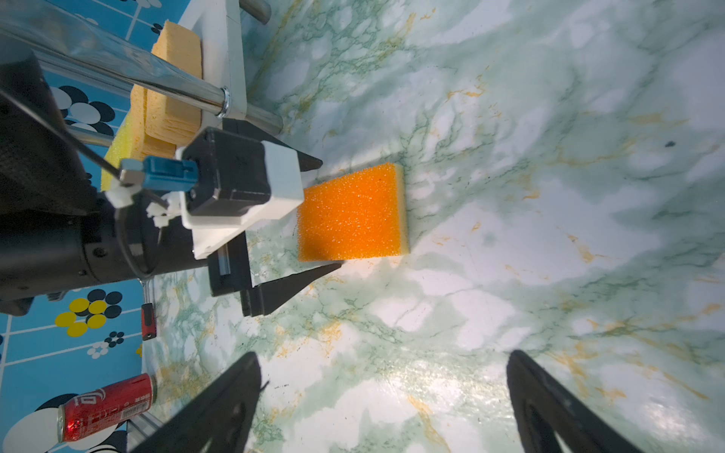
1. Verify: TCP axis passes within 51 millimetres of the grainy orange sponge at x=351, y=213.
Yes
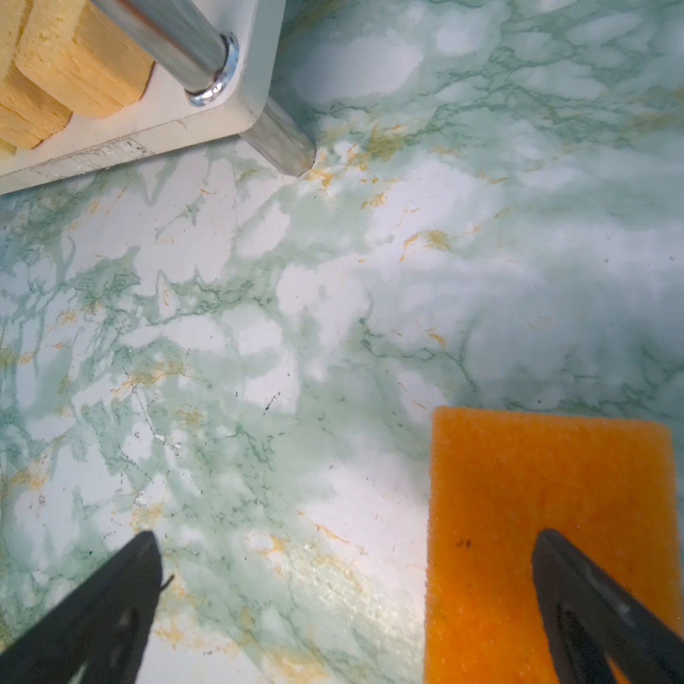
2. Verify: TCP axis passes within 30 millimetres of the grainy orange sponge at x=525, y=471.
No
